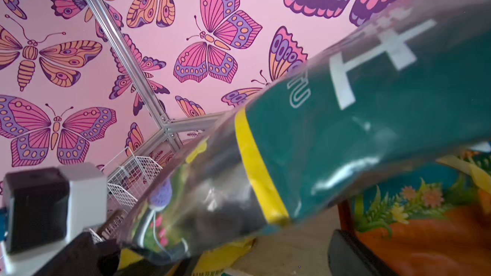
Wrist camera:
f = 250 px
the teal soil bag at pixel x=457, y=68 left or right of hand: Right.
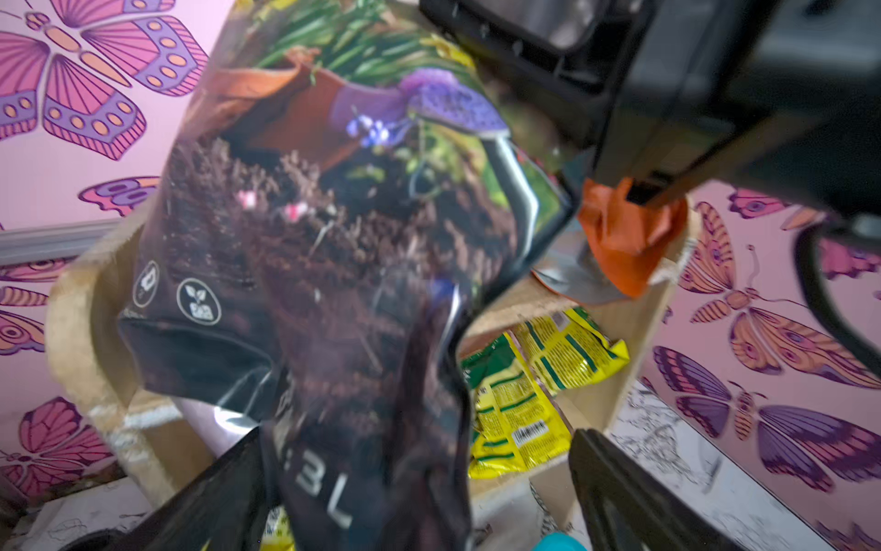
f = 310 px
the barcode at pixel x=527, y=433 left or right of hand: Right.
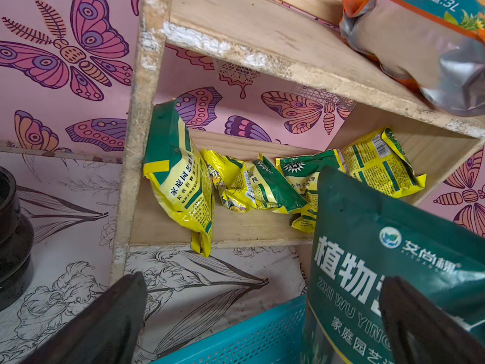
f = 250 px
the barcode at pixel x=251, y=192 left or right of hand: Left.
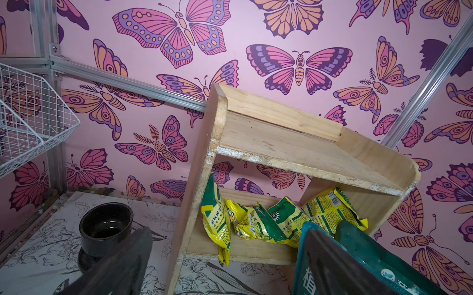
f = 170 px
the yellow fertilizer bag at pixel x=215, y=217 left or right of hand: Left.
